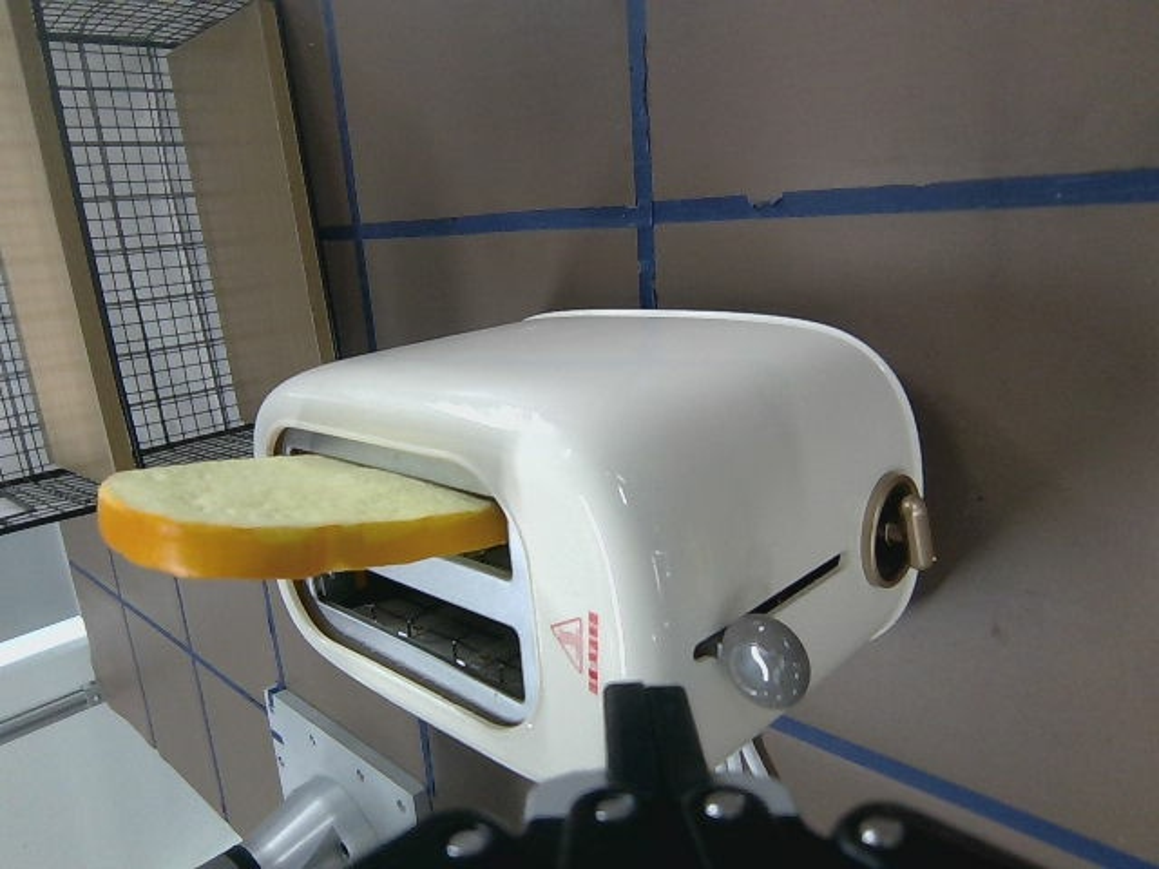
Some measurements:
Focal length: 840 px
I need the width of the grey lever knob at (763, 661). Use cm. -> The width across the grey lever knob at (763, 661) works out to 2.5cm.
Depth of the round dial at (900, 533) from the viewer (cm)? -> The round dial at (900, 533) has a depth from the camera of 28.5cm.
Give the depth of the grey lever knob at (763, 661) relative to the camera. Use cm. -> The grey lever knob at (763, 661) sits 21.4cm from the camera.
